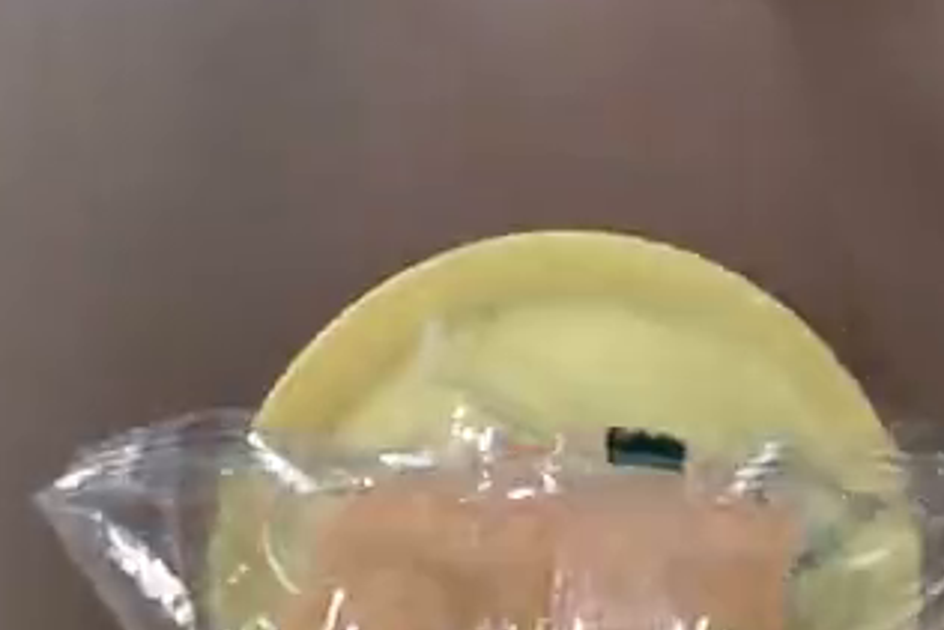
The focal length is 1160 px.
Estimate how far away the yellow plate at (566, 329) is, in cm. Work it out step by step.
Actual span ≈ 14.1 cm
Edge pixels: (323, 331), (836, 360)
Span in the image = √((836 - 323)² + (360 - 331)²) = 514 px
Depth = focal length × actual span / span in the image = 1160 × 14.1 / 514 = 31.8 cm
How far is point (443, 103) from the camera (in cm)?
35.7
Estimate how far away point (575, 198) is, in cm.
35.2
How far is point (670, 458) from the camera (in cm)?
18.2
